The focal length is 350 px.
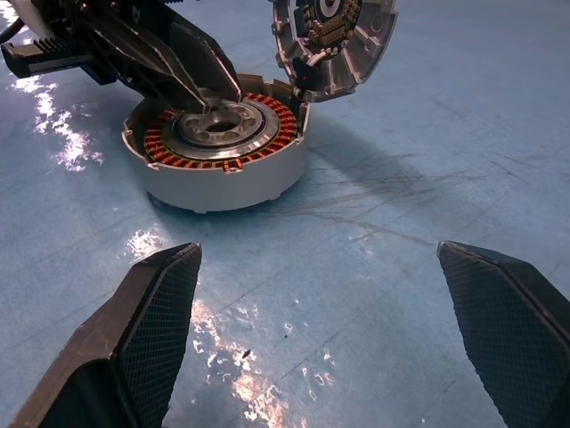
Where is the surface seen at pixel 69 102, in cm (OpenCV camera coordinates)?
(-16.1, -8.4, 26.4)

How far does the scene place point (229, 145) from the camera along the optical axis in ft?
0.563

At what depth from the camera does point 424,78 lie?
0.280 meters

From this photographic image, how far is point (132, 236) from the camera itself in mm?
171

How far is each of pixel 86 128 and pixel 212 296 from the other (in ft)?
0.548

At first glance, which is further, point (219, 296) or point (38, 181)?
point (38, 181)

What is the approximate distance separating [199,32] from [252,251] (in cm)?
11.5

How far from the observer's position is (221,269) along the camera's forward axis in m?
0.157

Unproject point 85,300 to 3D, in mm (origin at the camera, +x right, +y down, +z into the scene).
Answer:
(-83, 37, 147)

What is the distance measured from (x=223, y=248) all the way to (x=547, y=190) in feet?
0.573

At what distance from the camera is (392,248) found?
16.3 cm

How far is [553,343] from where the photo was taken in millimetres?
62

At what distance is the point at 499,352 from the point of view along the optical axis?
76mm

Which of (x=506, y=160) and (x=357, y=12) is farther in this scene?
(x=506, y=160)

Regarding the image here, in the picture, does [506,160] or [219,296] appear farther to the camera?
[506,160]

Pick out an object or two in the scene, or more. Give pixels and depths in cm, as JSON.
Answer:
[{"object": "housing", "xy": [218, 151], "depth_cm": 17.0}]

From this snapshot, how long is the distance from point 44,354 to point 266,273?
3.56 inches

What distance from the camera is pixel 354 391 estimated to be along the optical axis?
4.78 inches
